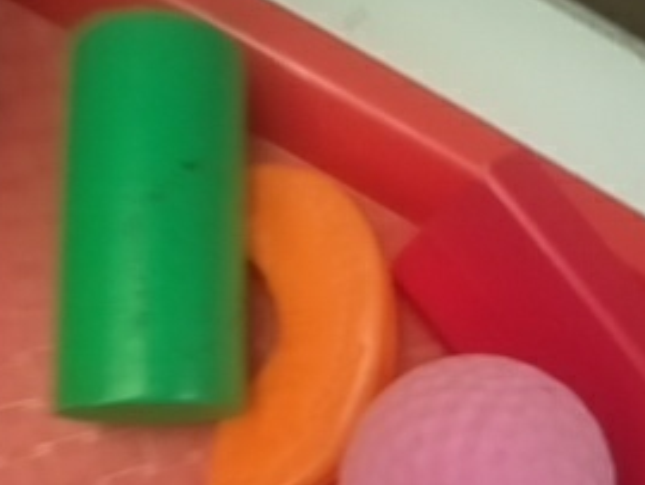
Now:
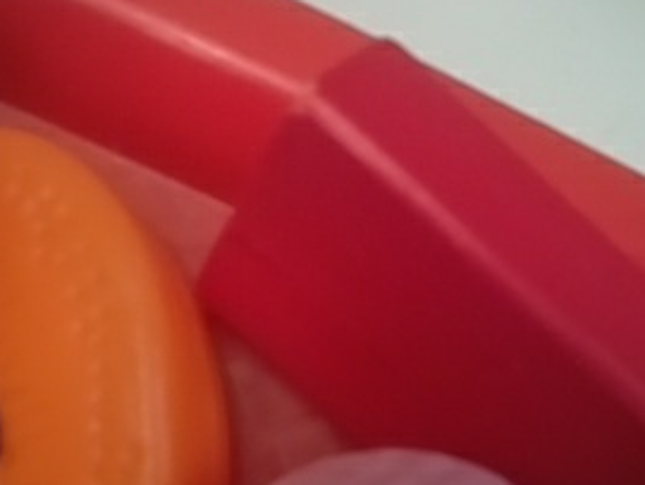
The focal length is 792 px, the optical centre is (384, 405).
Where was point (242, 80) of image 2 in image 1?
[422, 150]
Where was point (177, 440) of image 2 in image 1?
[379, 344]
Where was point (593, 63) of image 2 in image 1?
[634, 140]
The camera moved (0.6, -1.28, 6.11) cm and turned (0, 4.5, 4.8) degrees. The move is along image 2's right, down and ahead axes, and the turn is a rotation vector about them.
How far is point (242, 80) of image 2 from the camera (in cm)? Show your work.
In image 1: (422, 150)
Lens distortion: small
Without the rotation = (422, 150) rotated by (0, -4.5, -4.8) degrees = (338, 150)
Parallax in x = 338 - 242 = 96 px
Pixels from centre = 338 - 384 = -46 px
Depth = (focal length · move right - pixels from centre · move ahead) / parallax = (792 · 0.6 - (-46) · 6.11) / 96 = (475.2 - (-281.06)) / 96 = 756.26 / 96 = 7.9 cm
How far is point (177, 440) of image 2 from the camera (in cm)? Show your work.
In image 1: (379, 344)
Lens distortion: small
Without the rotation = (379, 344) rotated by (0, -4.5, -4.8) degrees = (312, 347)
Parallax in x = 312 - 177 = 135 px
Pixels from centre = 312 - 384 = -72 px
Depth = (focal length · move right - pixels from centre · move ahead) / parallax = (792 · 0.6 - (-72) · 6.11) / 135 = (475.2 - (-439.92)) / 135 = 915.12 / 135 = 6.8 cm
